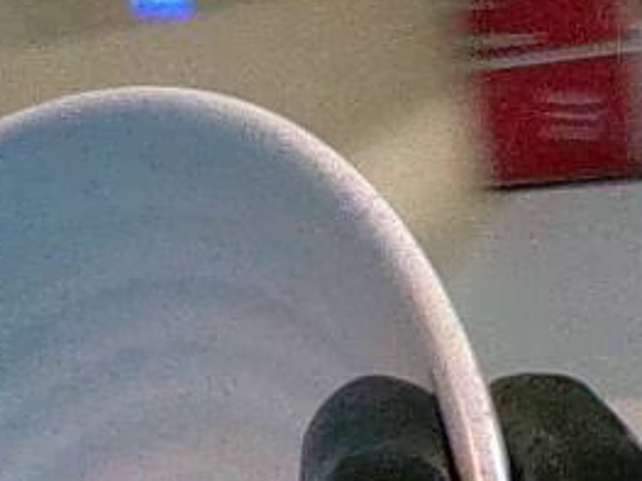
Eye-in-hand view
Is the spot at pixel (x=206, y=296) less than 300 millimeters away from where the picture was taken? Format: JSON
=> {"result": true}
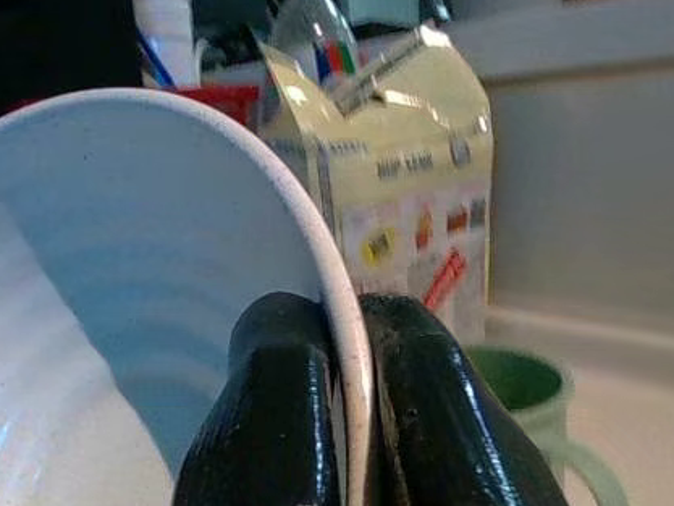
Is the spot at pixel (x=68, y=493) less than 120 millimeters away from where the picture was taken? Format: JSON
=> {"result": false}
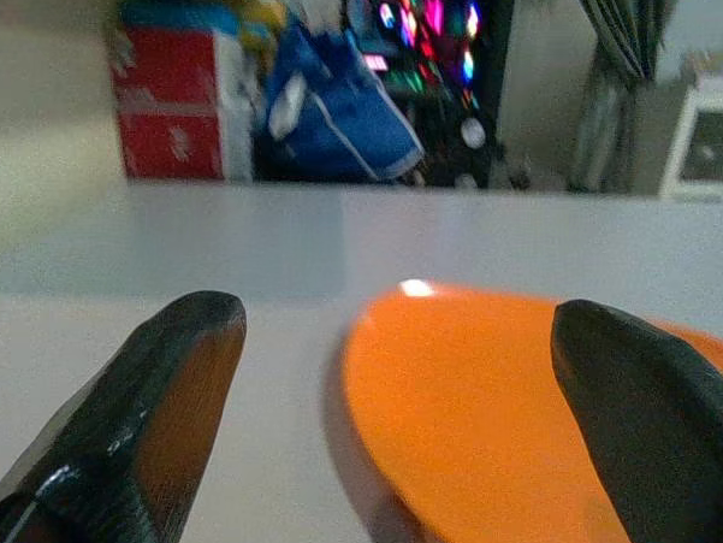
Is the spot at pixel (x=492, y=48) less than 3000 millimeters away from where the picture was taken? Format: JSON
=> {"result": true}
